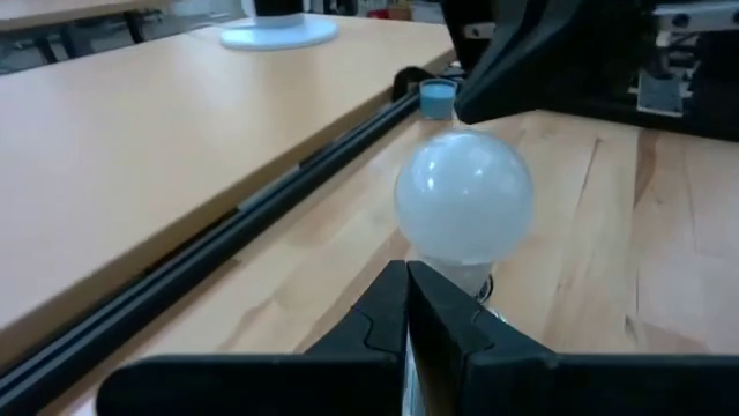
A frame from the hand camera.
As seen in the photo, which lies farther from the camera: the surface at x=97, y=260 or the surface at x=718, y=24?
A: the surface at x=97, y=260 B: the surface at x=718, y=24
A

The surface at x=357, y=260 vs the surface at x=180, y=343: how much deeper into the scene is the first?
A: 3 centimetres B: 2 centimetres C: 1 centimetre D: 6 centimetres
D

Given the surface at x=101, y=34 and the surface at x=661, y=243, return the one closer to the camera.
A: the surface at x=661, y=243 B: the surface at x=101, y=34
A

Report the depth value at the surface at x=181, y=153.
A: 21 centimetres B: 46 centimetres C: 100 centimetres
B

